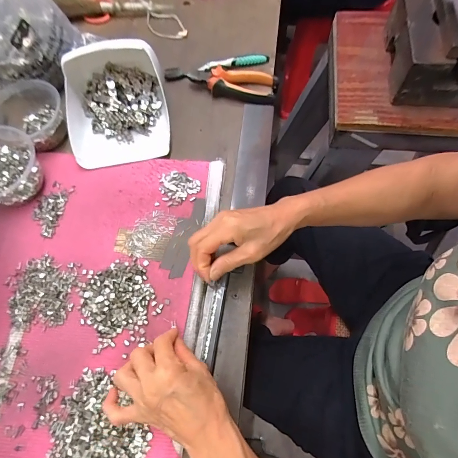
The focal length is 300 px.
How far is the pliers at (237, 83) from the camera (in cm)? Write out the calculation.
Edges: (187, 75), (276, 86)
True size across the line of sight ≈ 15.3 cm
Apparent size = √((276 − 187)² + (86 − 75)²) = 90 px
Depth = focal length × true size / apparent size = 300 × 15.3 / 90 = 51.0 cm
